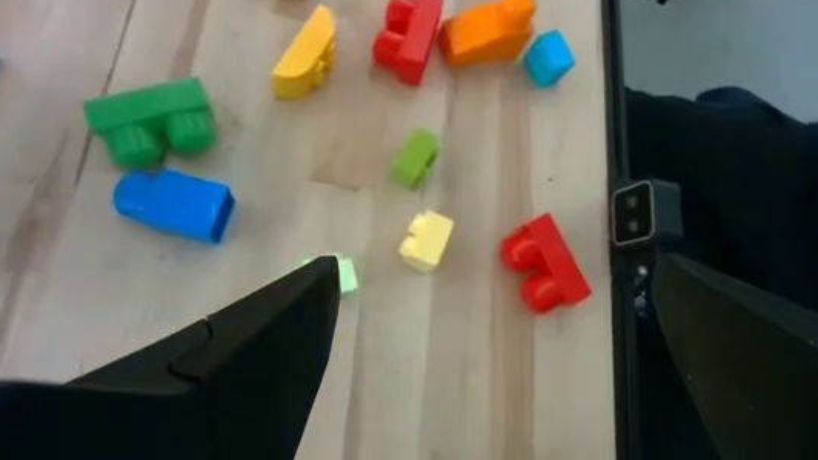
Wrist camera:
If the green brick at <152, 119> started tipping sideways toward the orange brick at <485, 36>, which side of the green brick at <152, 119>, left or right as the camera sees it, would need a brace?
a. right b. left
a.
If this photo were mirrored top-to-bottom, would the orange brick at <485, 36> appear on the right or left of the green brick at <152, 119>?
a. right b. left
a.
